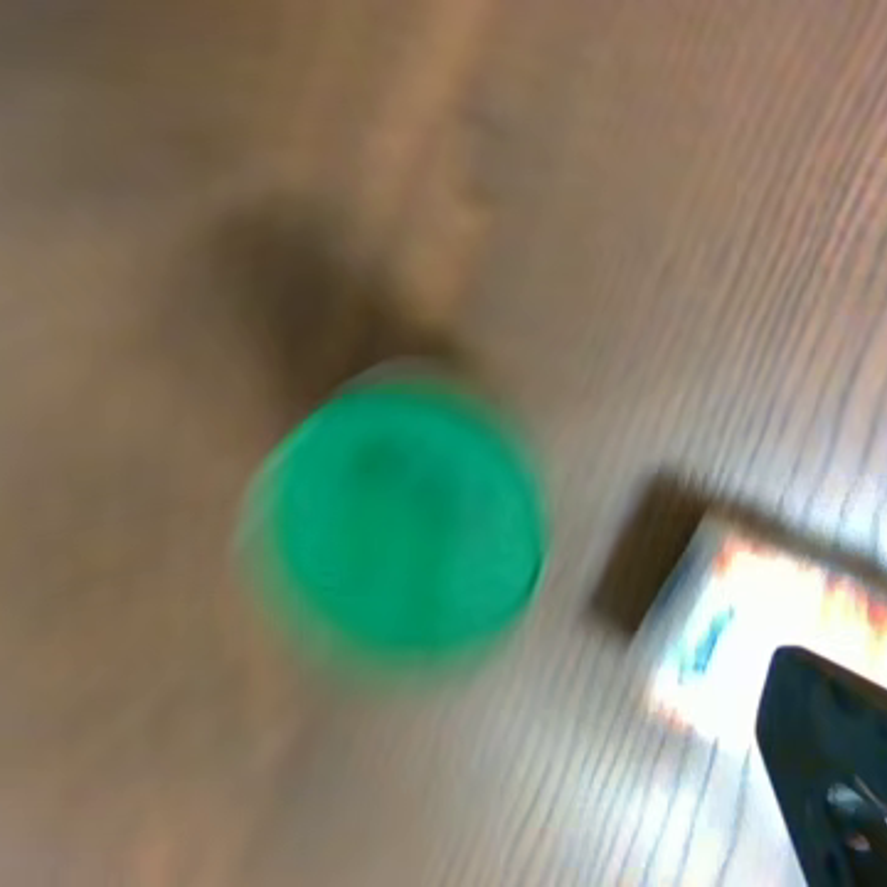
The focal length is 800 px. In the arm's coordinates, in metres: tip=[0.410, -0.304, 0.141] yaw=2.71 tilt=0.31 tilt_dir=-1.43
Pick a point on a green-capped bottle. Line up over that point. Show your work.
Green-capped bottle: at (395, 513)
Spot straight below the gripper: (397, 542)
Error right in the picture ≈ -0.001 m
Error up in the picture ≈ 0.006 m
Picture right, in the arm's axes = (cos(yaw), sin(yaw)) = (cos(2.71), sin(2.71)) = (-0.908, 0.418)
Picture up, in the arm's axes = (-sin(yaw), cos(yaw)) = (-0.418, -0.908)
Move = error right × picture right + error up × picture up = -0.001 × (-0.908, 0.418) + 0.006 × (-0.418, -0.908) = (-0.002, -0.006) m
Target = tip + move = (0.410, -0.304) + (-0.002, -0.006) = (0.408, -0.310) m
Distance to move = √((-0.002)² + (-0.006)²) = 0.006 m
Lined up already (within 0.02 m)? 0.006 < 0.02, so yes
